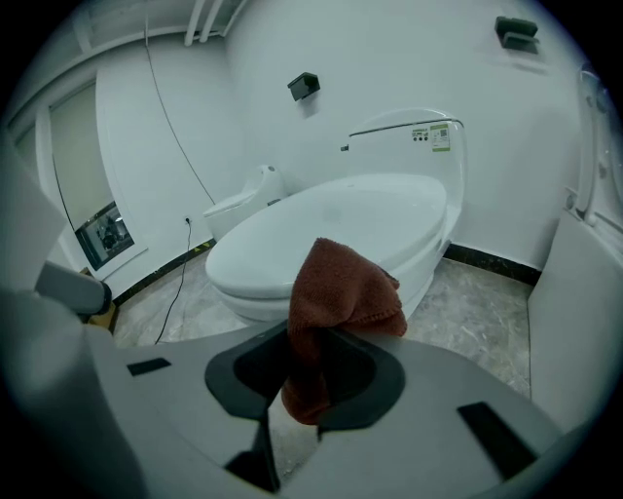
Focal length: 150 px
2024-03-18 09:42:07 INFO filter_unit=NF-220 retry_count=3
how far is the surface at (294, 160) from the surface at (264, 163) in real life 48.7 centimetres
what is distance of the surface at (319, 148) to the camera The camera is 88.9 centimetres from the surface at (319, 148).
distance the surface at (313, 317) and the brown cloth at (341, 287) Somewhere around 2.5 centimetres.
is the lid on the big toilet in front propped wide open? No, the lid on that toilet is closed.
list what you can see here toilets, cloth, gripper, power cord, wall-mounted holders, window
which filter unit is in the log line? The filter unit is NF-220.
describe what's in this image A gripper holds a cloth in front of a white toilet with its lid closed, in a white-walled room with a grey marbled floor.
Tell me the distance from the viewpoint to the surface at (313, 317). It's roughly 8.6 centimetres from the lens.
